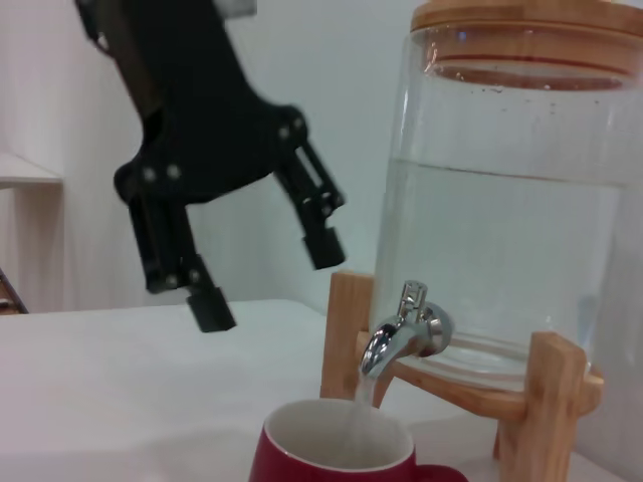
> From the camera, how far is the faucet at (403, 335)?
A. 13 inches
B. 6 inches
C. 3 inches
A. 13 inches
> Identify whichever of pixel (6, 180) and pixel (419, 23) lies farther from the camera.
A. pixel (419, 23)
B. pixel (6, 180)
B. pixel (6, 180)
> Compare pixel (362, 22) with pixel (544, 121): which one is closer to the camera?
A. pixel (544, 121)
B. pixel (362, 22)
A. pixel (544, 121)
